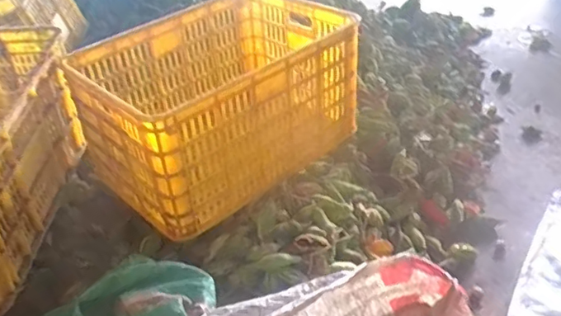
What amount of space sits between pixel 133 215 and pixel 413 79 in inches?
52.99

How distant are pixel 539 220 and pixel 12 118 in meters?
1.361

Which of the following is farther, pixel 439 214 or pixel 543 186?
pixel 543 186

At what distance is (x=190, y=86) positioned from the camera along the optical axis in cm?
161.0

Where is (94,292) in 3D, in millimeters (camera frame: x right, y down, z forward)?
(-308, 222, 908)

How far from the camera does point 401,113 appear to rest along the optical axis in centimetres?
190.0

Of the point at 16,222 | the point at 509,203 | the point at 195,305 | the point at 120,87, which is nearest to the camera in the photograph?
the point at 195,305

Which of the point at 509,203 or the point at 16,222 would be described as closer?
the point at 16,222

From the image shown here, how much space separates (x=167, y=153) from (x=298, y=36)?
0.610 meters

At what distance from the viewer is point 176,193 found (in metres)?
1.157

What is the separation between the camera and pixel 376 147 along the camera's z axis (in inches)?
66.70

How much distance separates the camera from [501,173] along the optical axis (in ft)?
5.883

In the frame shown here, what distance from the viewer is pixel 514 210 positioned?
160.9cm

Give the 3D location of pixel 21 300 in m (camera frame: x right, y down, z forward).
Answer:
(-0.613, 0.338, 1.294)

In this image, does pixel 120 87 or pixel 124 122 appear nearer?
pixel 124 122

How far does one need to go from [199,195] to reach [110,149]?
0.267 metres

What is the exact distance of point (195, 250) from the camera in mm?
1224

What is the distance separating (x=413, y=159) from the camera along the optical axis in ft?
5.340

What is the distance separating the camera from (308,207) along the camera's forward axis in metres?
1.256

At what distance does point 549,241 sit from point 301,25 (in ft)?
2.841

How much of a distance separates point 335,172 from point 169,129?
21.66 inches

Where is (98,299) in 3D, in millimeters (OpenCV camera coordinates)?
(-295, 229, 890)

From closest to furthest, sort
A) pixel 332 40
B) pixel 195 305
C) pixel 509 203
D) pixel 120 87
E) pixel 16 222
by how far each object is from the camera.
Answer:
pixel 195 305, pixel 16 222, pixel 332 40, pixel 120 87, pixel 509 203
